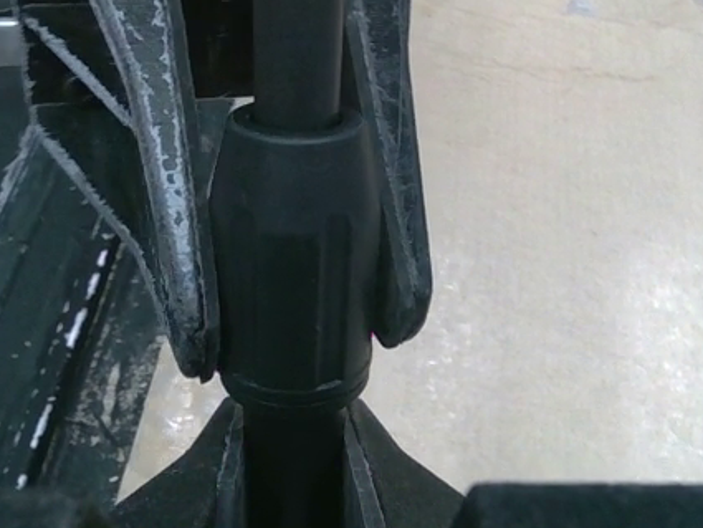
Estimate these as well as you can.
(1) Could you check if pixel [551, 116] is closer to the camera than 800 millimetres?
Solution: yep
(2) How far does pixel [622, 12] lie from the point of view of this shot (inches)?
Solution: 15.8
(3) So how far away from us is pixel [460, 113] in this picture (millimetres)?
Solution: 374
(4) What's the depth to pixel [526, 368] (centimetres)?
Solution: 30.5
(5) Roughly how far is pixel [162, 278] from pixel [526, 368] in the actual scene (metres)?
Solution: 0.230
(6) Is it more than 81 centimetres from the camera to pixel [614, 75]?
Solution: nope
